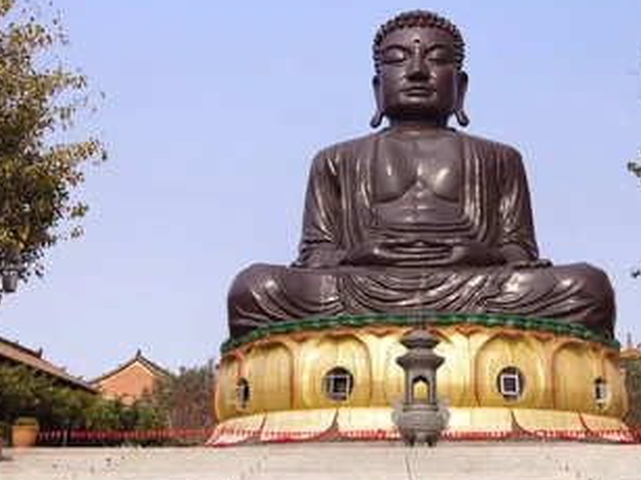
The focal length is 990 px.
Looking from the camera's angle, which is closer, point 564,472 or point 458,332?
point 564,472

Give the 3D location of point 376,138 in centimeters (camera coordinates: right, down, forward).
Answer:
(121, -216, 2094)

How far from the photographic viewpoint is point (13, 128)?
13397 millimetres

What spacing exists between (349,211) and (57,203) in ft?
24.8

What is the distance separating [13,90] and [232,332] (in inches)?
268

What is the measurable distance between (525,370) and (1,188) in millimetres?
8863

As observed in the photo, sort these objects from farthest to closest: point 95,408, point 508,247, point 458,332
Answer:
1. point 95,408
2. point 508,247
3. point 458,332

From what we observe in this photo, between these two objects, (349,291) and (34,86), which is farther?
(349,291)

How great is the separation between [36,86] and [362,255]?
728 cm

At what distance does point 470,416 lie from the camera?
1625 cm

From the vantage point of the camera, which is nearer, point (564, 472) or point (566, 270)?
point (564, 472)

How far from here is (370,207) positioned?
66.3 ft

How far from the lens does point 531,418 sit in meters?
16.4

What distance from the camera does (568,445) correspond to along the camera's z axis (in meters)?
14.1

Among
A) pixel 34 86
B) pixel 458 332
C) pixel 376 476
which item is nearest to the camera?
pixel 376 476

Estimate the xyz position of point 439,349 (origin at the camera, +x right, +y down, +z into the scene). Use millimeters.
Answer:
(2021, 1854, 16667)

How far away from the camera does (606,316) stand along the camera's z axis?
1794 cm

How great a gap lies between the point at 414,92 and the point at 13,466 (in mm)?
11716

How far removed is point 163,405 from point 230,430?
21436 mm

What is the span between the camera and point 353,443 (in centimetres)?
1564

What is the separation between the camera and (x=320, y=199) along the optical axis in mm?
20884

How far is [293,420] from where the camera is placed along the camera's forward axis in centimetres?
1689

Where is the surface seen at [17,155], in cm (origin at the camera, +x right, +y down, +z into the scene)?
(-406, -115, 1370)
